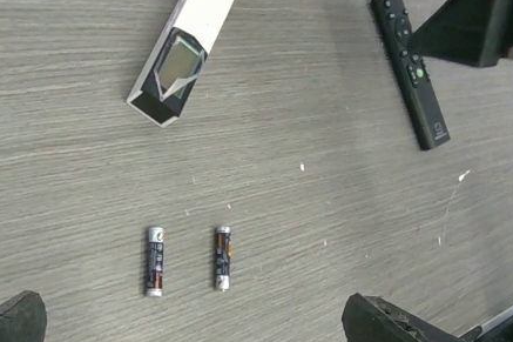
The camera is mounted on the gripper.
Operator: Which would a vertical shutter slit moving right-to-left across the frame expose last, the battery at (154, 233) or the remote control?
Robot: The battery.
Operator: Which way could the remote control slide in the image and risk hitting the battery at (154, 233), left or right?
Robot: Left.
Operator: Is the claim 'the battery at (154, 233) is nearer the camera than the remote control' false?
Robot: No.
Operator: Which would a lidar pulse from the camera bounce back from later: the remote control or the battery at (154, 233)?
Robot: The remote control.
